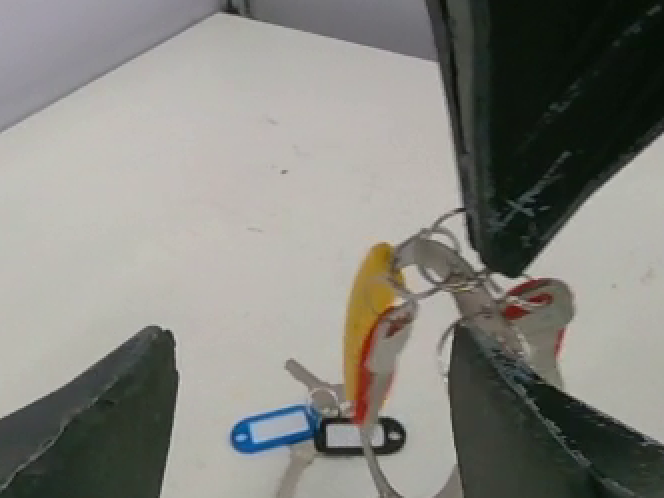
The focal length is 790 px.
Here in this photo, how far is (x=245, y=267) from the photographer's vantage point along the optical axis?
524 millimetres

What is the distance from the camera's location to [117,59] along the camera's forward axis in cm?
79.6

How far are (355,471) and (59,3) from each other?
536 mm

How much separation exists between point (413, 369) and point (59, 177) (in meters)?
0.34

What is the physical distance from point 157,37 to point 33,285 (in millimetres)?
400

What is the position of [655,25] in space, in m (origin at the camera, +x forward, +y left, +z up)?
(0.169, -0.069, 0.048)

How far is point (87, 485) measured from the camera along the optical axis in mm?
92

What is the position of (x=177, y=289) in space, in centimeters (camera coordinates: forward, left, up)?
(51.1, 10.1, -2.6)

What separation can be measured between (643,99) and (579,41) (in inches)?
0.90

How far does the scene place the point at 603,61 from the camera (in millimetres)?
172

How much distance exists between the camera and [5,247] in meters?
0.55

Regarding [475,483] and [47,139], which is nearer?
[475,483]

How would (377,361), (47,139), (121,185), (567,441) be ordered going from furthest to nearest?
(47,139) → (121,185) → (377,361) → (567,441)

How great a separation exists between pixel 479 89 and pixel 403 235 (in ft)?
1.22

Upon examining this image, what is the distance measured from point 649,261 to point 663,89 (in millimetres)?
358

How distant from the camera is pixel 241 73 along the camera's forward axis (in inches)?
29.26

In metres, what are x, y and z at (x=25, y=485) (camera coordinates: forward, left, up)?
(0.074, 0.029, -0.023)

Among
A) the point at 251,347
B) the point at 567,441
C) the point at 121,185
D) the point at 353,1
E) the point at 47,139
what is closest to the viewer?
the point at 567,441

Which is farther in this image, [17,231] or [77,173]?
[77,173]

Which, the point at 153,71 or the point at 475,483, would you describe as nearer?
the point at 475,483

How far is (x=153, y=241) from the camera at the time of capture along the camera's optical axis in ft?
1.81

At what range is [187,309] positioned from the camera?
49.5cm

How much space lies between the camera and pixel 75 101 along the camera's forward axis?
2.353 ft
